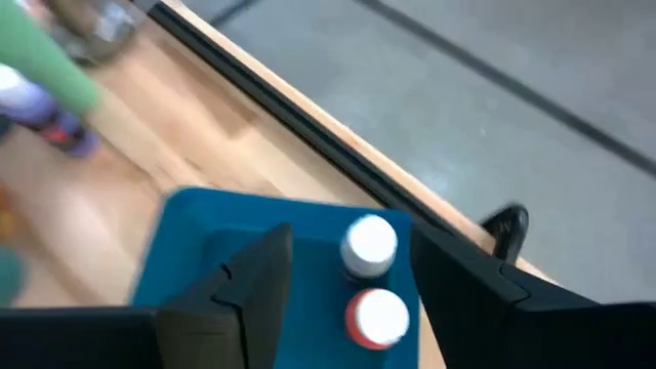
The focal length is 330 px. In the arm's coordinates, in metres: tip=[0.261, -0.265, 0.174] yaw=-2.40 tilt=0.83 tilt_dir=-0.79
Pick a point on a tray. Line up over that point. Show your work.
Tray: at (212, 220)
Going straight down, the gripper lands at: (348, 304)
Offset right in the picture ≈ -0.115 m
Offset up in the picture ≈ 0.066 m
Picture right, in the arm's axes = (cos(yaw), sin(yaw)) = (cos(-2.40), sin(-2.40)) = (-0.737, -0.675)
Picture up, in the arm's axes = (-sin(yaw), cos(yaw)) = (0.675, -0.737)
Move = offset right × picture right + offset up × picture up = -0.115 × (-0.737, -0.675) + 0.066 × (0.675, -0.737) = (0.129, 0.029) m
New position = tip + move = (0.261, -0.265) + (0.129, 0.029) = (0.390, -0.236) m
Length of the move = √(0.129² + 0.029²) = 0.132 m
Lined up before the move (within 0.02 m)? 0.132 ≥ 0.02, so no
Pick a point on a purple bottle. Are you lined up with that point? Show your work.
Purple bottle: at (28, 104)
Going straight down, the gripper lands at: (348, 304)
Offset right in the picture ≈ -0.251 m
Offset up in the picture ≈ 0.138 m
Picture right, in the arm's axes = (cos(yaw), sin(yaw)) = (cos(-2.40), sin(-2.40)) = (-0.737, -0.675)
Picture up, in the arm's axes = (-sin(yaw), cos(yaw)) = (0.675, -0.737)
Move = offset right × picture right + offset up × picture up = -0.251 × (-0.737, -0.675) + 0.138 × (0.675, -0.737) = (0.278, 0.068) m
New position = tip + move = (0.261, -0.265) + (0.278, 0.068) = (0.539, -0.197) m
Length of the move = √(0.278² + 0.068²) = 0.286 m
Lined up (within 0.02 m)? 0.286 ≥ 0.02, so no
